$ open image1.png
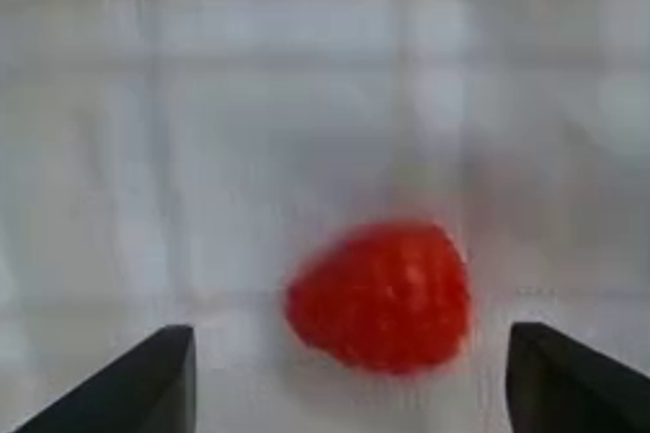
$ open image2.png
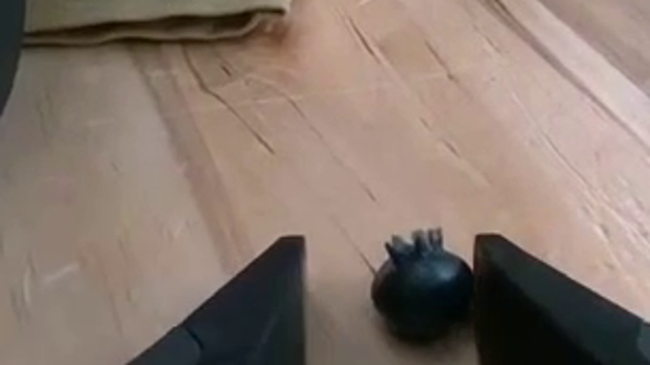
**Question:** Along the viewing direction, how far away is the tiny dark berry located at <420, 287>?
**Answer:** About 4.0 inches from the camera.

